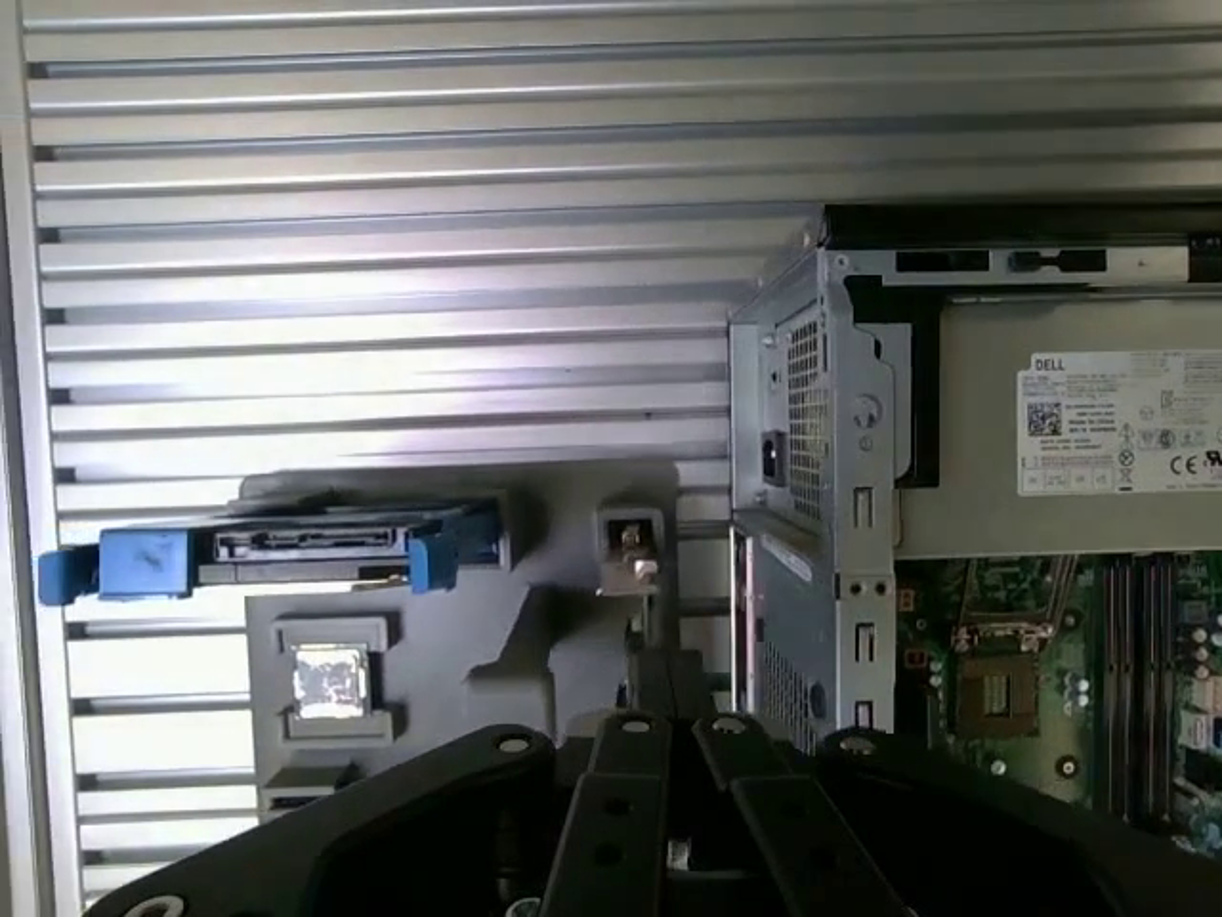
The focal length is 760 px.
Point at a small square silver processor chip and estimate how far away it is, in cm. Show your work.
Position in the image: (329, 669)
Edges: (293, 682), (369, 682)
Span in pixels = 369 - 293 = 76 px
Physical span ≈ 3.7 cm
Depth = focal length × physical span / span in pixels = 760 × 3.7 / 76 = 37.0 cm
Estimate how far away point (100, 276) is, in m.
0.37
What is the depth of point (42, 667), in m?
0.38
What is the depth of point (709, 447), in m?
0.38
